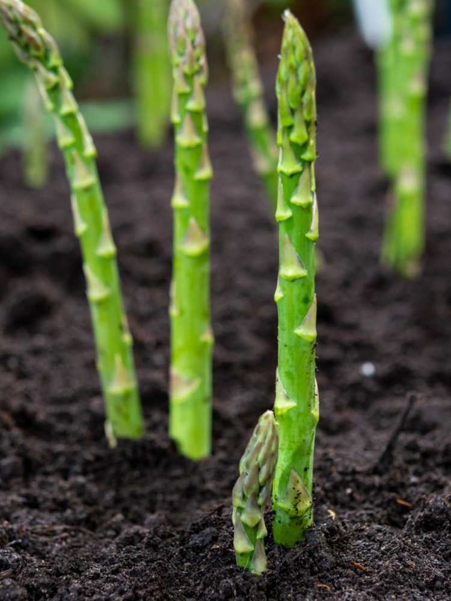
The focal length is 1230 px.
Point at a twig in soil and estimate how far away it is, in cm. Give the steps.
Location: (394, 437)
Edges: (378, 473), (415, 393)
Size in the image = √((415 − 378)² + (473 − 393)²) = 88 px
Physical size ≈ 3.2 cm
Distance from the camera = focal length × physical size ÷ size in the image = 1230 × 3.2 ÷ 88 = 44.7 cm
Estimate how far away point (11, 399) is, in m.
0.523
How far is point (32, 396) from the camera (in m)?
0.535
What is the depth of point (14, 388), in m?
0.537
